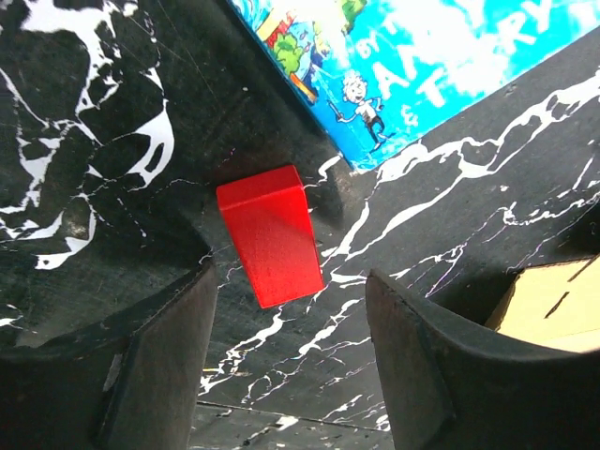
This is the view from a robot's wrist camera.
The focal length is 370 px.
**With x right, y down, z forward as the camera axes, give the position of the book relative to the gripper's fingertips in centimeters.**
(3.3, -6.0, -6.1)

